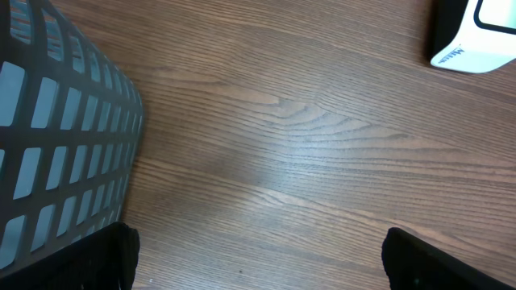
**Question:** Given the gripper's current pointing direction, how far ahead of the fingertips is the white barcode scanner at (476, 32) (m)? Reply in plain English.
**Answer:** The along-axis distance from the fingertips to the white barcode scanner at (476, 32) works out to 0.256 meters.

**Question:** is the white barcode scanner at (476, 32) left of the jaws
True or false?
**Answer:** False

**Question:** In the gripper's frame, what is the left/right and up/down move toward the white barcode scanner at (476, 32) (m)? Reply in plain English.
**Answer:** The in-plane displacement from the gripper axis to the white barcode scanner at (476, 32) amounts to 0.251 meters to the right and 0.058 meters up.

